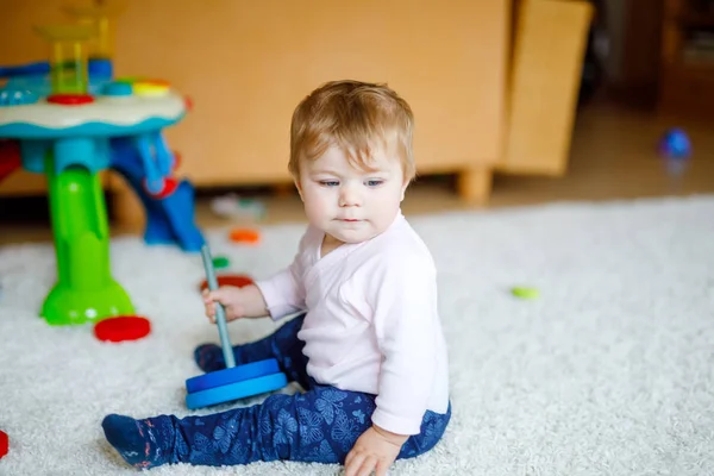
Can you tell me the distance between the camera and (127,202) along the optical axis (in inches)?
66.0

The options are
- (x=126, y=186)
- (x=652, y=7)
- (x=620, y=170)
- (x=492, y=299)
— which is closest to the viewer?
(x=492, y=299)

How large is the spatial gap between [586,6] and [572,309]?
2.83ft

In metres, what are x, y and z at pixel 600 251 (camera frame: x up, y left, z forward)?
(-0.03, -0.46, 1.51)

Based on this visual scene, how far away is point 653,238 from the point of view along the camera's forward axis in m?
1.58

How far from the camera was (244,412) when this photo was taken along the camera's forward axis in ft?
2.71

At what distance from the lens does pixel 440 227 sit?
165 cm

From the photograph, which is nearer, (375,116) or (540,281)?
(375,116)

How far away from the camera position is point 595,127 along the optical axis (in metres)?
2.83

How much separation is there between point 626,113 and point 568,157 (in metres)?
0.91

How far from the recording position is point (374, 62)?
5.65ft

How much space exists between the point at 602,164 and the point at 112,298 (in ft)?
5.00

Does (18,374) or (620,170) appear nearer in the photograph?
(18,374)

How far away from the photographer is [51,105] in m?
1.13

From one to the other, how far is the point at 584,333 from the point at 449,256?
38 centimetres

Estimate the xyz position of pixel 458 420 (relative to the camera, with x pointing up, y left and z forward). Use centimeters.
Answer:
(-21, -12, 91)

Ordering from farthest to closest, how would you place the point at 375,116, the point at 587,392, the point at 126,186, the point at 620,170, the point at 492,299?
1. the point at 620,170
2. the point at 126,186
3. the point at 492,299
4. the point at 587,392
5. the point at 375,116

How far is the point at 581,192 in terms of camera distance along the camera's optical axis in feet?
6.46

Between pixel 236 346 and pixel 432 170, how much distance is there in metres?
0.97

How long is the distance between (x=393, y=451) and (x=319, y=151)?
30 cm

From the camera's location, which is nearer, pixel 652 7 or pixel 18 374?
pixel 18 374

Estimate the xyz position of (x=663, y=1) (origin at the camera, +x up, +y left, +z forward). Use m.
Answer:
(1.01, -1.32, 3.43)

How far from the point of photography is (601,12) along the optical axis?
12.2 ft
